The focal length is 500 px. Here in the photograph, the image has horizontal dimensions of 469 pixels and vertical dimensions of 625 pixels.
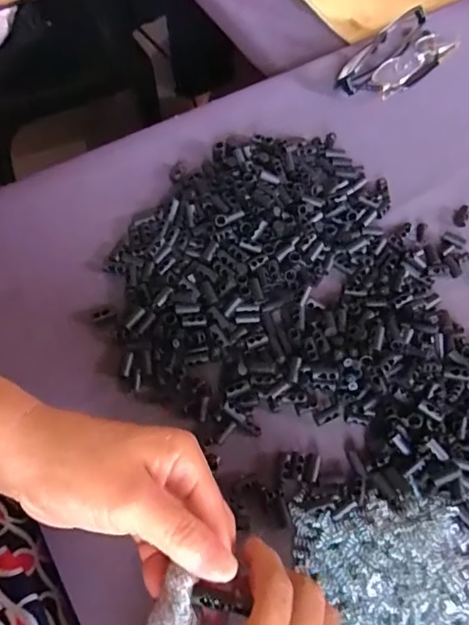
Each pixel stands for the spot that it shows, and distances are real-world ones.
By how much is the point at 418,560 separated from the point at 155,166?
348mm

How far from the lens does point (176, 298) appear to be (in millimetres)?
371

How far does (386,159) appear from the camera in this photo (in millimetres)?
453

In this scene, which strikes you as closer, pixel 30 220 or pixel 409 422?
pixel 409 422

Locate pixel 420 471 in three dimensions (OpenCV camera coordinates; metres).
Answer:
(0.121, 0.103, 0.333)

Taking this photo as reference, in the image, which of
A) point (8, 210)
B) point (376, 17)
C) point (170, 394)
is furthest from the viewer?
point (376, 17)

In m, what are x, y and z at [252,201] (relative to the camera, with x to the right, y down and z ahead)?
(0.014, -0.089, 0.404)

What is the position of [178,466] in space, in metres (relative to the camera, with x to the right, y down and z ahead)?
(-0.028, 0.077, 0.254)

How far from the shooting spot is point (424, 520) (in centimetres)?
32.1

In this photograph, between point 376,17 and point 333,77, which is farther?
point 376,17

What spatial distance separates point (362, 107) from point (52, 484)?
419 mm

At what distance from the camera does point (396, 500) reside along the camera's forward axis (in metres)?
0.33

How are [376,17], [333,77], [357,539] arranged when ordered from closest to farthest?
[357,539], [333,77], [376,17]

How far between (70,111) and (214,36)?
298 mm

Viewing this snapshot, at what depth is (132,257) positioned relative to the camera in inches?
15.44

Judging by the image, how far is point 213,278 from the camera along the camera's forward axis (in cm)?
37.8

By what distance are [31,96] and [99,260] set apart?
1.810 feet

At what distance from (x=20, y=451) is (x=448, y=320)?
306mm

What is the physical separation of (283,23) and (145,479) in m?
0.53

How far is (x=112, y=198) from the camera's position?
1.364ft

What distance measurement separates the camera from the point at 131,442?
0.815ft

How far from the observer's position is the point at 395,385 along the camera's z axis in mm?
352

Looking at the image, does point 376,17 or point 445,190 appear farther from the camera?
point 376,17
